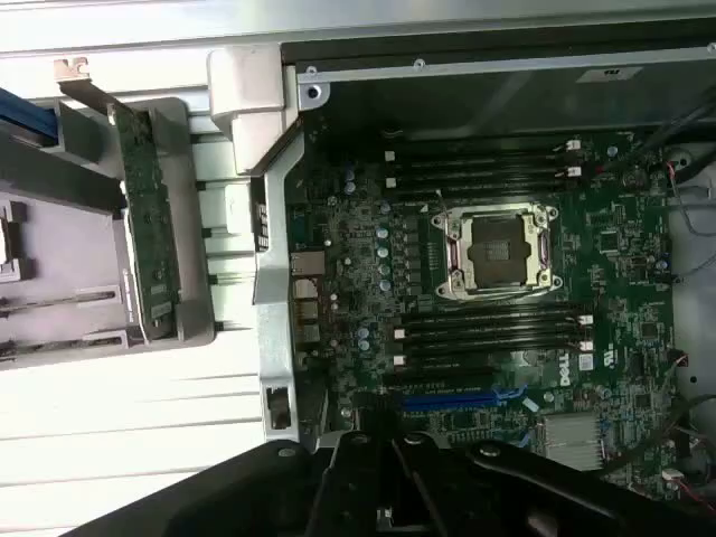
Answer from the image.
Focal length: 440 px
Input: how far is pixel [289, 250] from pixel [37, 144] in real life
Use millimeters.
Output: About 239 millimeters.
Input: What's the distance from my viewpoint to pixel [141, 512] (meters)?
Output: About 0.077 meters.
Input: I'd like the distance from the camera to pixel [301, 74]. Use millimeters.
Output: About 202 millimeters.
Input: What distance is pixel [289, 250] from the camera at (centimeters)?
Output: About 22.1 centimeters.
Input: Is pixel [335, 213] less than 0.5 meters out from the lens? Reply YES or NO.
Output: YES.
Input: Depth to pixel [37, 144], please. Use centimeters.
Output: About 32.0 centimeters.
